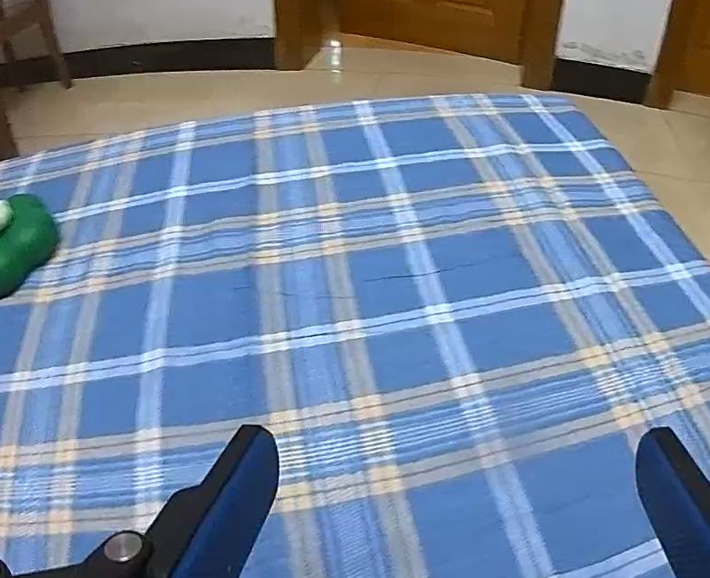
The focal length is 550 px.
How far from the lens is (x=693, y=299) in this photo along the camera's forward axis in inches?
10.85

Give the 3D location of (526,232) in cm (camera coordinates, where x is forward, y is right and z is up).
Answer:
(32.6, 10.5, 3.5)

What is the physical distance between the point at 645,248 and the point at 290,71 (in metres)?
1.82

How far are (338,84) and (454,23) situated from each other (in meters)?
0.54

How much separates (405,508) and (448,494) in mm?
19

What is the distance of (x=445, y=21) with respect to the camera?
1.93 metres

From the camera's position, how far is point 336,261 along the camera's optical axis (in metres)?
0.32

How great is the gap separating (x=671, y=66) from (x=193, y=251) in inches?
73.11

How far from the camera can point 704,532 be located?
0.225ft

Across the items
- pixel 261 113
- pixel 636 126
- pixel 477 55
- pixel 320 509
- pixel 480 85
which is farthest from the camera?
pixel 477 55

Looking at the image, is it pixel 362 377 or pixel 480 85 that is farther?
pixel 480 85

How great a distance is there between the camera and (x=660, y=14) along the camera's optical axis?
56.98 inches

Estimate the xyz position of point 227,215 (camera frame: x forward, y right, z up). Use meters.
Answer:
(0.356, -0.085, 0.047)

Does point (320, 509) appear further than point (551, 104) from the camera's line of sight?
No

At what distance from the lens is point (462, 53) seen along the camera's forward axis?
1979 mm

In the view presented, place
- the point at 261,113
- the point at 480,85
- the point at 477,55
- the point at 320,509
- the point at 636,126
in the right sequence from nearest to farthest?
the point at 320,509 → the point at 261,113 → the point at 636,126 → the point at 480,85 → the point at 477,55

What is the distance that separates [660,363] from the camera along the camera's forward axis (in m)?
0.25

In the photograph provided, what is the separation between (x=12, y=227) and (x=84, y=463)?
185 mm

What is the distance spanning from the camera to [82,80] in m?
2.07

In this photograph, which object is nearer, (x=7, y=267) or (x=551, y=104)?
(x=7, y=267)

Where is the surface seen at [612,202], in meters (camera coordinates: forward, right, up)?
(0.348, 0.176, 0.061)

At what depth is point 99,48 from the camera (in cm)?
197.8
